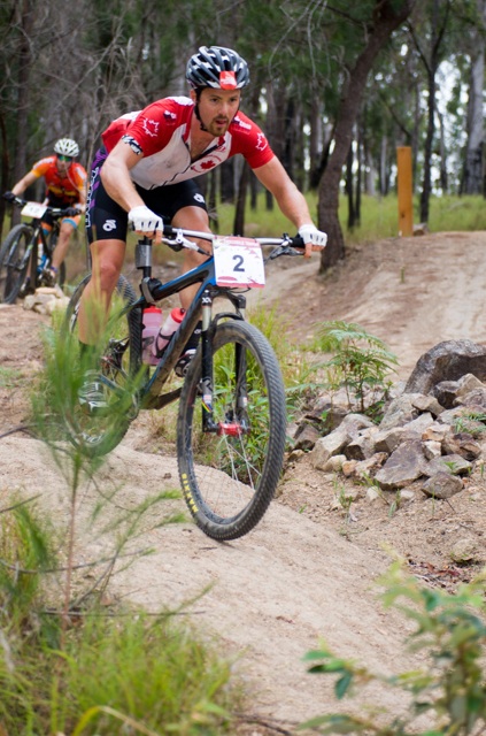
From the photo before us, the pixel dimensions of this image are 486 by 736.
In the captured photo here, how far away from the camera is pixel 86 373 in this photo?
8.24ft

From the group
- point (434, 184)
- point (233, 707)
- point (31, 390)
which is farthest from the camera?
point (434, 184)

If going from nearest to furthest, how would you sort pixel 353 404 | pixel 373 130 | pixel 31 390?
pixel 31 390
pixel 353 404
pixel 373 130

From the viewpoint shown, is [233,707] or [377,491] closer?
[233,707]

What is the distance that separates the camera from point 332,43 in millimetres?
14406

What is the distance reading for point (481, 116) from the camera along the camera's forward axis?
75.0 ft

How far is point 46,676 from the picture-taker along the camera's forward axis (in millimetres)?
2271

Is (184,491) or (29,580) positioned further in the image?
(184,491)

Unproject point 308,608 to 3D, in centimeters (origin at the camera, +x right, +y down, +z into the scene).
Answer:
(21, 77, 309)

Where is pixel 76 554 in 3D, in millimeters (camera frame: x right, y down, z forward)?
(-535, 599, 3115)

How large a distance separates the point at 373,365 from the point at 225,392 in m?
2.43

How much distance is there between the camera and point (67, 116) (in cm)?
1723

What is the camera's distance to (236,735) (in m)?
2.17

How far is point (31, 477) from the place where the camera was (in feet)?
13.0

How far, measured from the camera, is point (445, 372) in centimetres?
604

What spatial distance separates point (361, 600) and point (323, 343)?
4.01 m

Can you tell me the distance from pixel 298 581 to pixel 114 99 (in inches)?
400

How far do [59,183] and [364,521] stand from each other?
7245 mm

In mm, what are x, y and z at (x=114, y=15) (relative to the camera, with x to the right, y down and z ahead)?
(-2026, -5544, 15281)

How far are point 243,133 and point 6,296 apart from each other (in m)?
7.00

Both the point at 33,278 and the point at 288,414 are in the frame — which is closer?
the point at 288,414

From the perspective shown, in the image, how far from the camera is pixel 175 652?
224cm

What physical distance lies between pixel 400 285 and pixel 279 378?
7.92 m
